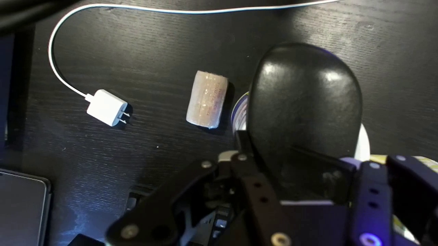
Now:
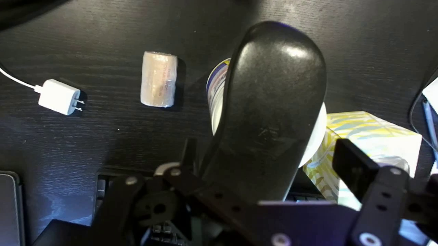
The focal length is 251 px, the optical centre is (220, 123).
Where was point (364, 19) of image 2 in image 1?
[425, 59]
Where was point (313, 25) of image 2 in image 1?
[370, 60]
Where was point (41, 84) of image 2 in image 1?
[92, 94]
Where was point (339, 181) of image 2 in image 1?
[403, 230]
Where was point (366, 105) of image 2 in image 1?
[425, 150]
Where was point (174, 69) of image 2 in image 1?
[224, 90]
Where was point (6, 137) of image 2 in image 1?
[48, 142]
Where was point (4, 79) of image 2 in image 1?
[58, 85]
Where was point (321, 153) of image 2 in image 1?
hidden
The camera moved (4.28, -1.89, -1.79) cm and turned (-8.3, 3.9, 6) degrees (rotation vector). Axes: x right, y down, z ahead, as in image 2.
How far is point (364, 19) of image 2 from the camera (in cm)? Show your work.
Match in image 1: (425, 59)
Lens distortion: small
Corrected for the turn = (425, 59) rotated by (8.3, -3.9, -6) degrees = (398, 2)
Parallax in x = 398 − 364 = 34 px
Pixels from centre = 398 − 220 = 178 px
Depth = (focal length × move right − pixels from centre × move ahead) ÷ parallax = (251 × 4.28 − 178 × (-1.79)) ÷ 34 = (1074.28 − (-318.62)) ÷ 34 = 1392.9 ÷ 34 = 41.0 cm
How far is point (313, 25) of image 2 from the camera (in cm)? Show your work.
Match in image 1: (370, 60)
Lens distortion: small
Corrected for the turn = (370, 60) rotated by (8.3, -3.9, -6) degrees = (345, 8)
Parallax in x = 345 − 313 = 32 px
Pixels from centre = 345 − 220 = 125 px
Depth = (focal length × move right − pixels from centre × move ahead) ÷ parallax = (251 × 4.28 − 125 × (-1.79)) ÷ 32 = (1074.28 − (-223.75)) ÷ 32 = 1298.03 ÷ 32 = 40.6 cm
